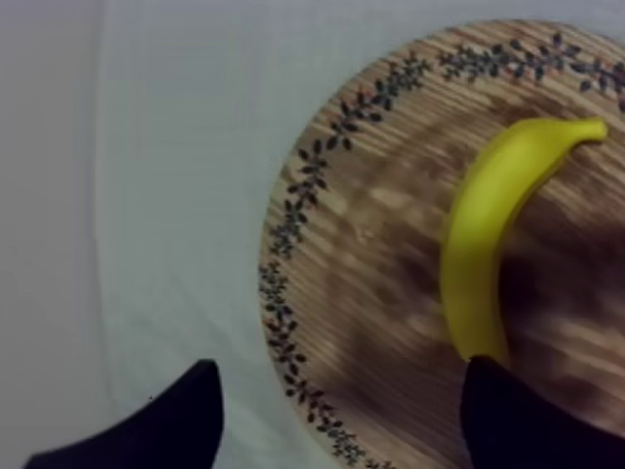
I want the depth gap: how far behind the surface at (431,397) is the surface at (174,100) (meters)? 0.09
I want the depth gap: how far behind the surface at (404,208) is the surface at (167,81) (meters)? 0.10
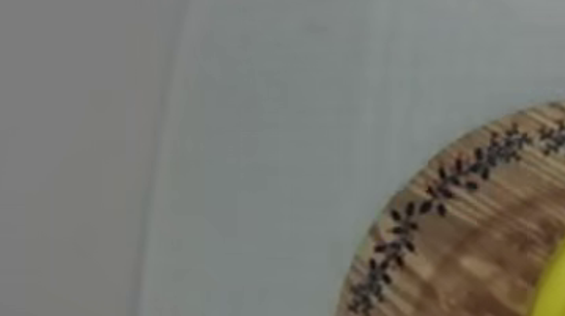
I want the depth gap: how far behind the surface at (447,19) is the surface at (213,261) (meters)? 0.10
